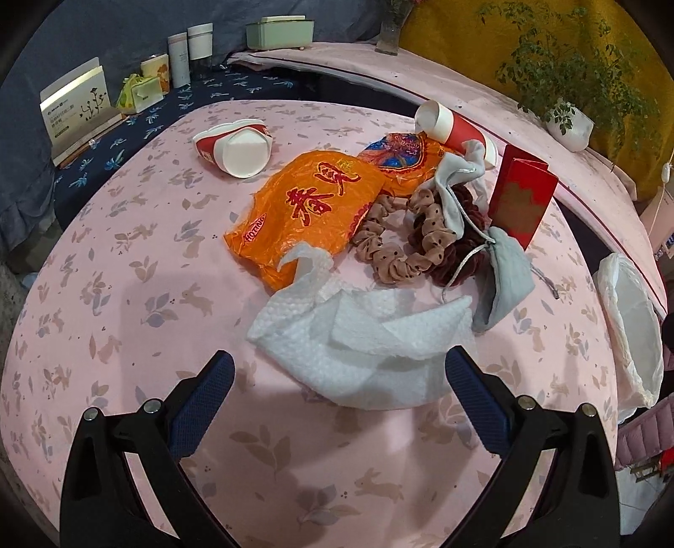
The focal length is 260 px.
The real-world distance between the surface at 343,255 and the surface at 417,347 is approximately 89 mm.
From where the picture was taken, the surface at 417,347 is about 122 mm away.
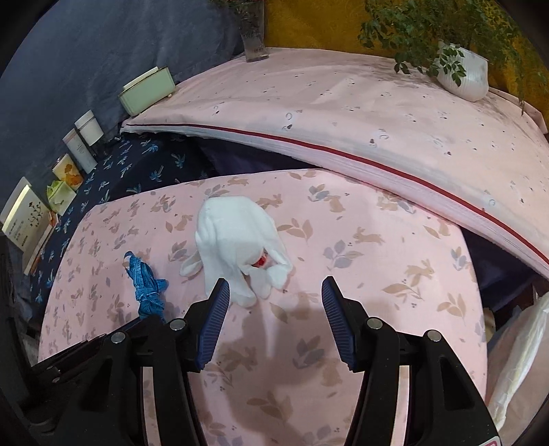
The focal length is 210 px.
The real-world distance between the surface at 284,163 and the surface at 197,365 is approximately 251 mm.
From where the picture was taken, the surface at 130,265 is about 176 mm away.
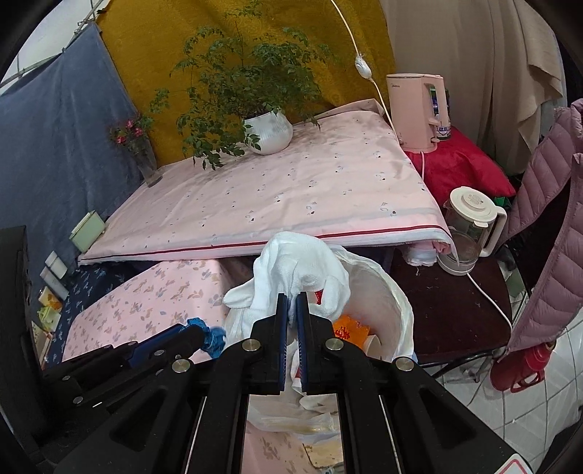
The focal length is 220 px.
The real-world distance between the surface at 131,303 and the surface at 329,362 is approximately 527 mm.
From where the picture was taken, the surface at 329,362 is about 73 mm away.
